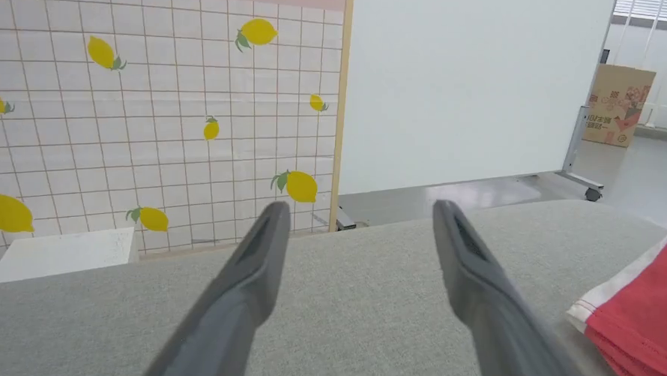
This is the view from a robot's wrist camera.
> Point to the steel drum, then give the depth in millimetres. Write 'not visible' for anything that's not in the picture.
not visible
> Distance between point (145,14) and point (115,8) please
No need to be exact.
About 47 mm.
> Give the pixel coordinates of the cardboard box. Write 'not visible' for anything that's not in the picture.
(619,104)
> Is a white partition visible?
Yes.
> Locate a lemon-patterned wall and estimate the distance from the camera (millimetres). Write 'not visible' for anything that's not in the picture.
(91,118), 683 mm
